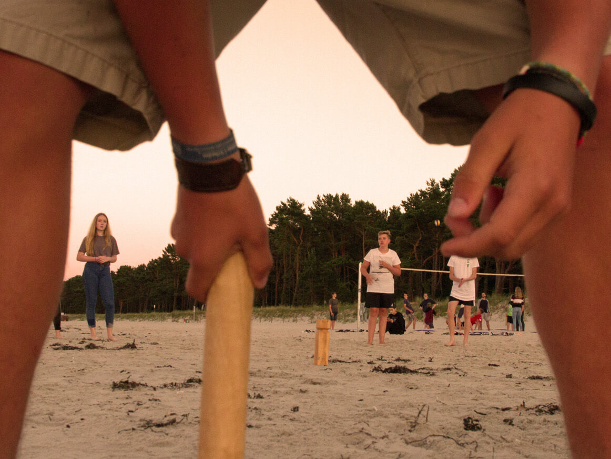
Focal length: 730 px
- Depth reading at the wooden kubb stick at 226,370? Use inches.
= 23.5
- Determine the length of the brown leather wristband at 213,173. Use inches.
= 2.7
